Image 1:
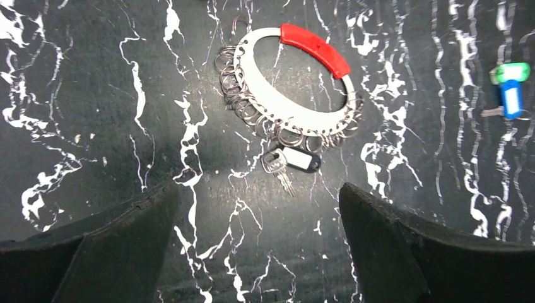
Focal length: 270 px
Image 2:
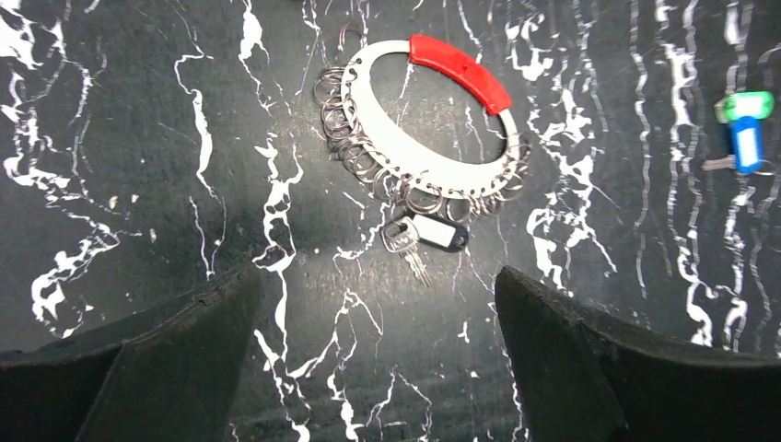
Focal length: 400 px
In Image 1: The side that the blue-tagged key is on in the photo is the right.
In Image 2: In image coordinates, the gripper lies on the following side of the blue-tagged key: left.
